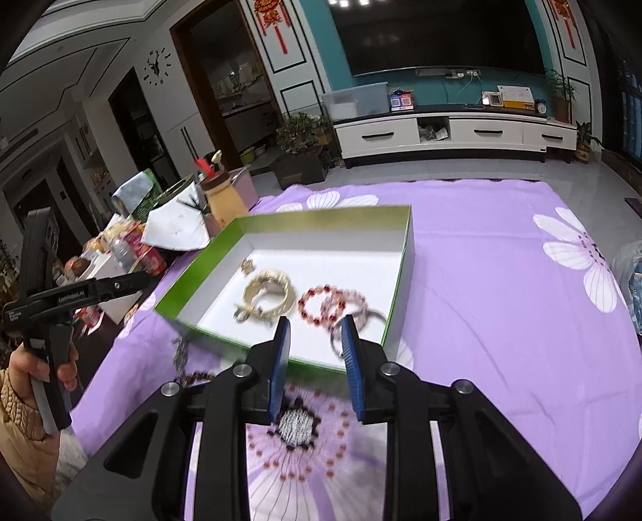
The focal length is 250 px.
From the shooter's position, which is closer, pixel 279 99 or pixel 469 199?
pixel 469 199

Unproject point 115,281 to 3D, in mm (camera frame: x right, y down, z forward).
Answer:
(-185, 20, 169)

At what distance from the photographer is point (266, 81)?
1.747 m

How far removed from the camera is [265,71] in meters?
1.666

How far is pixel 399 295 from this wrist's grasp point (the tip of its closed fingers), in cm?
9.2

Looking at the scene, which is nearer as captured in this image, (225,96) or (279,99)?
(279,99)

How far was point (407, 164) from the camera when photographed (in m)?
1.632

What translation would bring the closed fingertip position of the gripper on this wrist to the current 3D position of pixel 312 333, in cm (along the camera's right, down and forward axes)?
(-0.7, 4.3, 13.3)

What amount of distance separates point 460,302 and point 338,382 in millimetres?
161

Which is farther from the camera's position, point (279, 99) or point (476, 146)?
point (279, 99)

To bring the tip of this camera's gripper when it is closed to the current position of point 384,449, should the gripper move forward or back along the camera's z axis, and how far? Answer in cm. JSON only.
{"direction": "forward", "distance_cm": 1.9}

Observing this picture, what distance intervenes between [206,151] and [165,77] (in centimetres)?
112.3

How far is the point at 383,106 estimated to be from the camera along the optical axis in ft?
4.789

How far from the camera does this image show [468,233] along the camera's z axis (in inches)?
12.06

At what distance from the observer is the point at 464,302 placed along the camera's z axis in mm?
230

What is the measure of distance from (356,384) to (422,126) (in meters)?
1.912

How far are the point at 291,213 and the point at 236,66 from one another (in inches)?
169.31

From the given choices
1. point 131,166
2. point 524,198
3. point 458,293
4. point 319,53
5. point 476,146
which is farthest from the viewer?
point 131,166

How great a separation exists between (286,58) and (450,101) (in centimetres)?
139.1

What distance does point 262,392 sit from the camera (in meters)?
0.070

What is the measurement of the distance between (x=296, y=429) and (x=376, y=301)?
0.160m

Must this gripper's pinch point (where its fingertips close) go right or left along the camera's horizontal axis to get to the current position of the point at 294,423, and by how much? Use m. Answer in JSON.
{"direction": "left", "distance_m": 0.022}

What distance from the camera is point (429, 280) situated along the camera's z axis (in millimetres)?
270

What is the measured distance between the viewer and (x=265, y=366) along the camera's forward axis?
0.082m

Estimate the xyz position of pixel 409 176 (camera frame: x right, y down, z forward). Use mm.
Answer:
(605, -553, 1482)

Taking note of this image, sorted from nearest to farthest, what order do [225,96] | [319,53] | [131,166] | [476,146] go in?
[476,146] < [319,53] < [131,166] < [225,96]

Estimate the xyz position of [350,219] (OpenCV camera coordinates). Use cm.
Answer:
(4.1, -5.3, 31.0)
